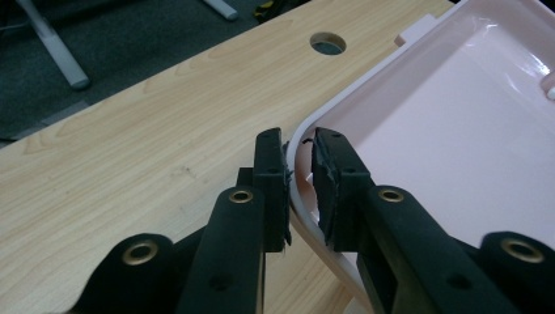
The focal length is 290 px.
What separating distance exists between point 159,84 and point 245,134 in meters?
0.118

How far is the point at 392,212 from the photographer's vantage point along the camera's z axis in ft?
0.227

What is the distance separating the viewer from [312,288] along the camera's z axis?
219mm

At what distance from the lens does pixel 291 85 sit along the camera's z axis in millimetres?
331

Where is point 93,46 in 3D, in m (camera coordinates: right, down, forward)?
(-0.812, -0.489, 1.242)

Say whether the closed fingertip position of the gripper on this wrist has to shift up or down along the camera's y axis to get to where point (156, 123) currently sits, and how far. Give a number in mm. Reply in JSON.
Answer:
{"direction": "up", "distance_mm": 36}

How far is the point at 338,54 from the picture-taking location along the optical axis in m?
0.369

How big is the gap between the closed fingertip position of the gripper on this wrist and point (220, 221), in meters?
0.052

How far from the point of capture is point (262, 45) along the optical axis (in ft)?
1.195

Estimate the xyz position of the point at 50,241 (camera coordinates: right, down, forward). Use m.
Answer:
(-0.179, 0.066, 0.221)

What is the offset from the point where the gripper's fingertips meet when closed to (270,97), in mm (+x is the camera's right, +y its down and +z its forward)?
(-18, -69, 208)

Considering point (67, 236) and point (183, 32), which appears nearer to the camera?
point (67, 236)

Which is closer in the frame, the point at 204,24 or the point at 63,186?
the point at 63,186

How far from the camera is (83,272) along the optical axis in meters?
0.212

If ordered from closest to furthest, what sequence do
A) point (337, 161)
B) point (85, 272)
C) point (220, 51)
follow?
point (337, 161), point (85, 272), point (220, 51)

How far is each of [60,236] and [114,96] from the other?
15.0 cm

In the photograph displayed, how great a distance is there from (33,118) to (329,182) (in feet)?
4.369

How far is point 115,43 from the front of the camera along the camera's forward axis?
1260mm

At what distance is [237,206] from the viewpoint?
7.3 cm

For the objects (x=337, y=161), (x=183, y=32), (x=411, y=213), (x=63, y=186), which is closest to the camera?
(x=411, y=213)

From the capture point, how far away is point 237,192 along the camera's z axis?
3.08 inches

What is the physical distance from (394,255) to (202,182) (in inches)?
8.60

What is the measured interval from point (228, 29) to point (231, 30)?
15mm

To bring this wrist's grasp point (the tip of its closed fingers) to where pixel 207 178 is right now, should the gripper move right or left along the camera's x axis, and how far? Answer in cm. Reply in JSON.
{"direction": "left", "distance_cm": 7.4}

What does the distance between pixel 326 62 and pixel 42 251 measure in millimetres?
341

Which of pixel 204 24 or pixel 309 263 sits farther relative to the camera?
pixel 204 24

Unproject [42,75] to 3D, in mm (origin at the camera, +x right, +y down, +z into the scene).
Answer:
(-953, -333, 1141)
